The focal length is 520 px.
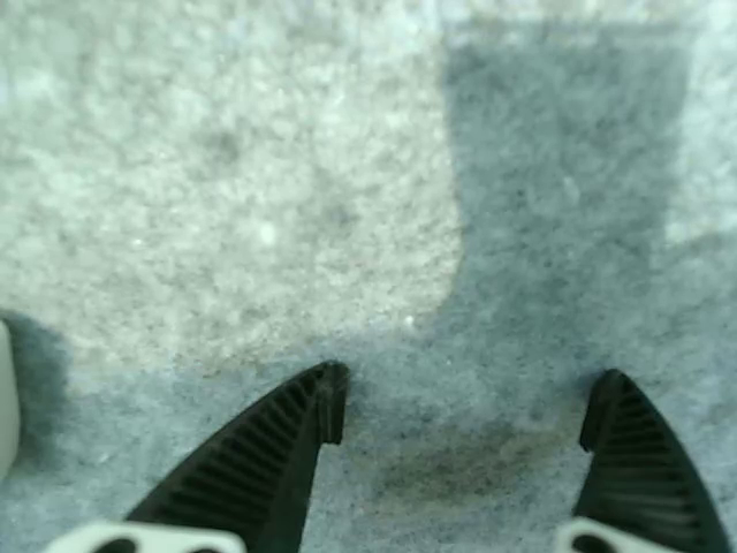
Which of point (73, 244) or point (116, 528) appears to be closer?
point (116, 528)

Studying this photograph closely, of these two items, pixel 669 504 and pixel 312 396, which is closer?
pixel 669 504

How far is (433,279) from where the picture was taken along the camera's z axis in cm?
10.2

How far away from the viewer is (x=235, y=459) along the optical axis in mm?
88

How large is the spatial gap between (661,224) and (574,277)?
0.059 feet

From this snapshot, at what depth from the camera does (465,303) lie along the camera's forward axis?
0.346ft

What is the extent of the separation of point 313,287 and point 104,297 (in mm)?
41

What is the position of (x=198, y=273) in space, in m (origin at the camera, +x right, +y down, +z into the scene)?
(-0.035, -0.001, 0.100)

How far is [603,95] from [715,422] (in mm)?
90

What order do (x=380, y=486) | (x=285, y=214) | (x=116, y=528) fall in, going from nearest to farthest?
(x=116, y=528) < (x=285, y=214) < (x=380, y=486)

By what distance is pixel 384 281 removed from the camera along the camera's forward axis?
10.2 cm

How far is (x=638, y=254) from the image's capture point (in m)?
0.100

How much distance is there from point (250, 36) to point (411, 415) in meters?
0.087

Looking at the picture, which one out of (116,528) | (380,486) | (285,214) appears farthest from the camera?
(380,486)

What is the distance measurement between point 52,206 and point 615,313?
109 millimetres

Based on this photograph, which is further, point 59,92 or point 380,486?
point 380,486

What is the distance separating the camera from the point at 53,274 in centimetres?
9.9

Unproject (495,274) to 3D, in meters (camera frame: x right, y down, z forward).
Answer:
(0.022, -0.001, 0.102)

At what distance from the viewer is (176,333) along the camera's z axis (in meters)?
0.108

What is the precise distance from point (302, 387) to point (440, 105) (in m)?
0.060

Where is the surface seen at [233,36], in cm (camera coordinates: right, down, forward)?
(-2.2, -3.5, 7.6)

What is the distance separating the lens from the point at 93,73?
0.079m

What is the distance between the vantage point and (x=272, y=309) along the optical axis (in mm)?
105
